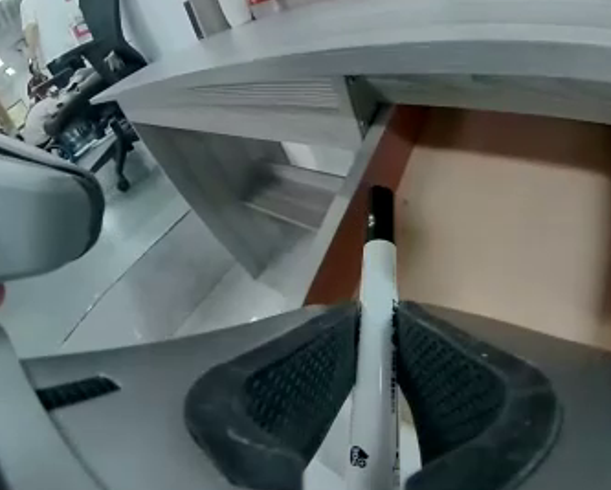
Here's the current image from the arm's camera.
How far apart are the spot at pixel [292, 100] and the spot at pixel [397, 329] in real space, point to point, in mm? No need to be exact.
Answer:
160 millimetres
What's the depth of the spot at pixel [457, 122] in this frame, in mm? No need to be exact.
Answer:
186 millimetres
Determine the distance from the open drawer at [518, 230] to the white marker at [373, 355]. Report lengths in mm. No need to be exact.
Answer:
123 millimetres
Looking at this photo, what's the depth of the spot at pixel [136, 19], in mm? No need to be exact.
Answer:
1052 millimetres
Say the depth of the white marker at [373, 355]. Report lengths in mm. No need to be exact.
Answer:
115 millimetres
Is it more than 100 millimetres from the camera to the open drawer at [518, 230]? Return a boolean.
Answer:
True
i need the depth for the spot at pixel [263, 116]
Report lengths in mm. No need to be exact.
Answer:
221 millimetres
